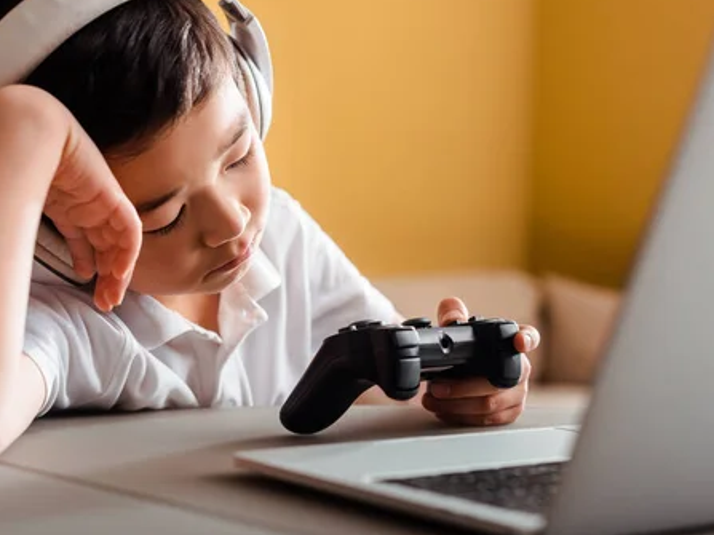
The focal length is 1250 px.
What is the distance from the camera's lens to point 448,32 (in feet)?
11.0

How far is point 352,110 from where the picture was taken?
3079 millimetres

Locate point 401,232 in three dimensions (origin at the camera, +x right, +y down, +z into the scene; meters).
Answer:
(0.12, -0.09, 3.26)

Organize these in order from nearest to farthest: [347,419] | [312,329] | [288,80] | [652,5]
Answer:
[347,419], [312,329], [288,80], [652,5]

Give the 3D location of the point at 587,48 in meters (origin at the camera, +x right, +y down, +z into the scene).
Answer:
(0.67, -0.64, 3.64)

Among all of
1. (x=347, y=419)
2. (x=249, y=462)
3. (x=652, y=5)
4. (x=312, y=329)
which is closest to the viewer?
(x=249, y=462)

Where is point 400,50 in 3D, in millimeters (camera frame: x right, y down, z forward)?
(111, -557, 3201)

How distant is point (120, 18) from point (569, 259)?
9.18 feet

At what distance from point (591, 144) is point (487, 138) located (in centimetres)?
33

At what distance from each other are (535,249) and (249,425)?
297 centimetres

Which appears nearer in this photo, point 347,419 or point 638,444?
point 638,444

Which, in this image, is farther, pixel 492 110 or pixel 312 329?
pixel 492 110

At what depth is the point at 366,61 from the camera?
3.10 m

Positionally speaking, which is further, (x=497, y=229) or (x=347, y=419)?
(x=497, y=229)

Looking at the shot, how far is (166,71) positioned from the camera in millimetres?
1039

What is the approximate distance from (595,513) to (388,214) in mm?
2764

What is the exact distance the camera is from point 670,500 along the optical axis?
18.9 inches

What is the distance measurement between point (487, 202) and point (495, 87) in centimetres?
33

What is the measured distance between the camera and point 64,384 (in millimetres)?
1014

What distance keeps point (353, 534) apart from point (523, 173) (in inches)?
128

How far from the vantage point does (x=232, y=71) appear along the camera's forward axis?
113 cm

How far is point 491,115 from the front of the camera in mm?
3552

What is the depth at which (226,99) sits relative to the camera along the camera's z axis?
106 cm
